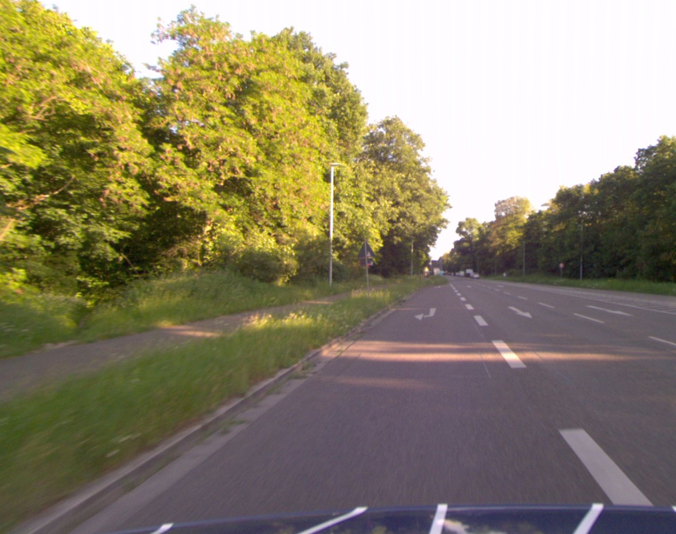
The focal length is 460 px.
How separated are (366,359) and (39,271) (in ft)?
55.7

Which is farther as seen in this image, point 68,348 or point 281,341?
point 68,348

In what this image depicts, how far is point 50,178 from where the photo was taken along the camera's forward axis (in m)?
25.9

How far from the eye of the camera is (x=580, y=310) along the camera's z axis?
1730 centimetres

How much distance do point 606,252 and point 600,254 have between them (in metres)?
1.37

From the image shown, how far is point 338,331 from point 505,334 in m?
4.42

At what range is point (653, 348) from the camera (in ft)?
27.4

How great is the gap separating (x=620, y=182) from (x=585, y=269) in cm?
1437

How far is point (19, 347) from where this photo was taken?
974cm

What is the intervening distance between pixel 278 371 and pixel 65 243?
20.8 m

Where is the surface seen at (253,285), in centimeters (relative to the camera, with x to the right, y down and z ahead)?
(-319, 80, 2057)

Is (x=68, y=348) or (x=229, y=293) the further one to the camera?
(x=229, y=293)

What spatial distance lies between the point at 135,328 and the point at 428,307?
12592 mm

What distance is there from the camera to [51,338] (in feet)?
36.7

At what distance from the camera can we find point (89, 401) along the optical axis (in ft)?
18.1

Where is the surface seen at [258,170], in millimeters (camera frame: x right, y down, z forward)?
(-3844, -5188, 26343)

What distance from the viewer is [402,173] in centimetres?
5229

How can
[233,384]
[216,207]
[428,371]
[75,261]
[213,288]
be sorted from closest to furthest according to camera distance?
[233,384]
[428,371]
[213,288]
[216,207]
[75,261]

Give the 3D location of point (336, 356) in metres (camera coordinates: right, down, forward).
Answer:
(0.09, 1.88, 9.88)

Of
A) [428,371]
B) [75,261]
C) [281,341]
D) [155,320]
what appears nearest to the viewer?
[428,371]

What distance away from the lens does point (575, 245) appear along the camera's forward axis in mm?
61543

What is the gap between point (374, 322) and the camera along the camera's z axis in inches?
613

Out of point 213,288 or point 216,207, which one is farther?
point 216,207
